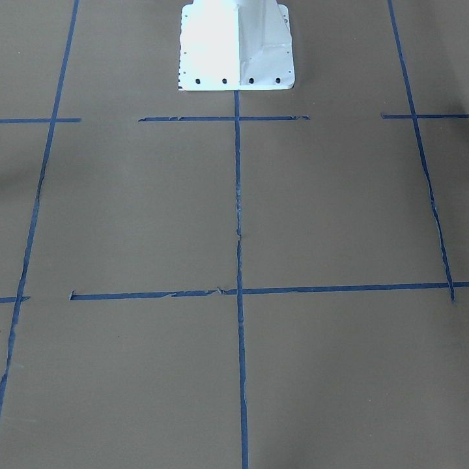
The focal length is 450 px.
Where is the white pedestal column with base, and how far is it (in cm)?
(225, 45), 99.5 cm
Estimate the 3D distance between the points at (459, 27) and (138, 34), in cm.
80.2
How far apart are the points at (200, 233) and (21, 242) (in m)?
0.338
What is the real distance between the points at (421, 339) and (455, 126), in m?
0.503
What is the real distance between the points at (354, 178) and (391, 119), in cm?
18.4
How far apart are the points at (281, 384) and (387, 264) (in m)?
0.307
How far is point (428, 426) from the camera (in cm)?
75.1
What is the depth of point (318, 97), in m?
1.028
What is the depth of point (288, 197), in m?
0.922
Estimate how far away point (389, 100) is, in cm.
103.5
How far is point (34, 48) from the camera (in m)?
1.059
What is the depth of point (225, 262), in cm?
85.7
